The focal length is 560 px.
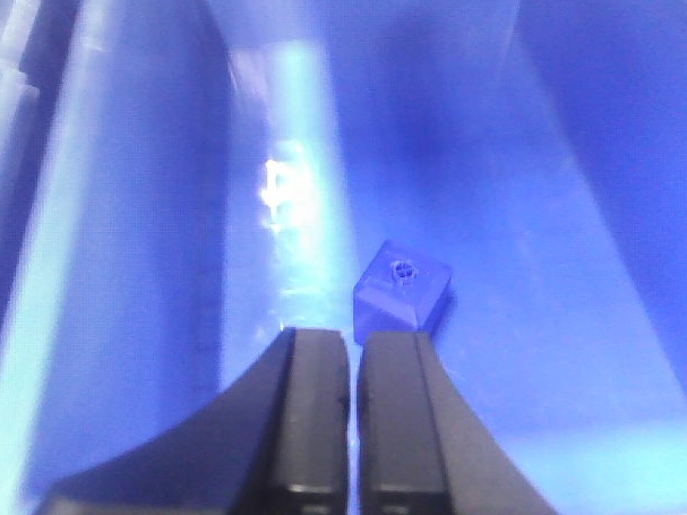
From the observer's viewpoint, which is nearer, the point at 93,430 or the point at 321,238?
the point at 93,430

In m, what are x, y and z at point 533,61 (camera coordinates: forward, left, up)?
(0.513, -0.174, 0.180)

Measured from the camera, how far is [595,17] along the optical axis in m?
0.40

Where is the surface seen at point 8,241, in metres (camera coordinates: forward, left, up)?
(0.268, 0.160, 0.008)

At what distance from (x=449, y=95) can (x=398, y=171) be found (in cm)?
10.2

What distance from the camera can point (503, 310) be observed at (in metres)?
0.39

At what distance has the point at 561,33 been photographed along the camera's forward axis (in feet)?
1.49

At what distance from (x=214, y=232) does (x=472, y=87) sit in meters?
0.27

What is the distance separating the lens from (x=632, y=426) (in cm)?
33.9

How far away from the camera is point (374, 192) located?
17.58 inches

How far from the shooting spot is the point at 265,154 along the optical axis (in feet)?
1.55

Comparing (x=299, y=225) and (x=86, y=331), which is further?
(x=299, y=225)

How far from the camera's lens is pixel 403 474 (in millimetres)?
75

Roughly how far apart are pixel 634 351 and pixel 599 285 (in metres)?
0.05

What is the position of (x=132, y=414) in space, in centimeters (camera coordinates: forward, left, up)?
(27.4, 10.1, -7.6)

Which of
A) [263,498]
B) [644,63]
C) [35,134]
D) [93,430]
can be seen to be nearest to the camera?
[263,498]

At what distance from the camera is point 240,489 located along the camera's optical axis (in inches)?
2.48

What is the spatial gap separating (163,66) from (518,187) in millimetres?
280

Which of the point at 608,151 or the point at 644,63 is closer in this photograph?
the point at 644,63

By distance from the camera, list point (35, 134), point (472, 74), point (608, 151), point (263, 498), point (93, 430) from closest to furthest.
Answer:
point (263, 498)
point (93, 430)
point (35, 134)
point (608, 151)
point (472, 74)

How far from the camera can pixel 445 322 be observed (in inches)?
15.04

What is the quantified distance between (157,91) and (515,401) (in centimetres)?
30.2

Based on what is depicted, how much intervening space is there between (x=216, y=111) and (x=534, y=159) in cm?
27.7
